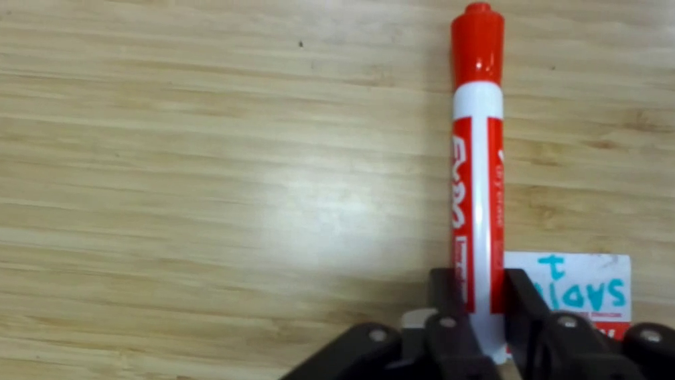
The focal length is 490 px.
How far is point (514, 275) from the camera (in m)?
0.16
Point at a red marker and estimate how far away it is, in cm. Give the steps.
Pixel: (477, 25)
Opposite edges: (453, 182), (503, 182)
Size in pixels = 503 - 453 = 50 px
Real size ≈ 1.6 cm
Distance from the camera = focal length × real size / size in pixels = 490 × 1.6 / 50 = 15.7 cm
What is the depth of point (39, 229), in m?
0.18
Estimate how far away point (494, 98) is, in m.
0.16
